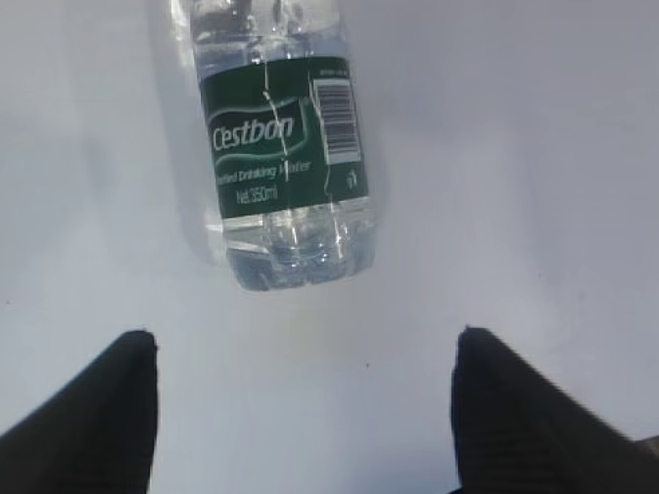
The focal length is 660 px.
[request] Looking at this photo, what's the depth of the bottle near (283, 103) in meters?
[reply] 0.230m
[request] What's the camera depth reading for the point at (291, 87) in meters?
[reply] 0.230m
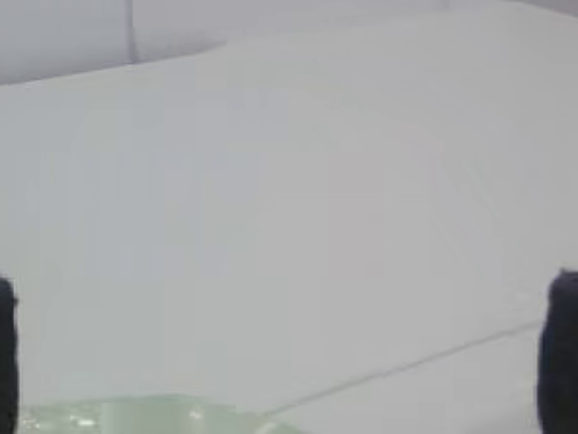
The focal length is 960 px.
[request] Looking at this photo, what's the depth of the point at (284, 139) in meters?
[reply] 0.768m
[request] What's the camera depth reading for the point at (186, 145) in meters?
[reply] 0.758m
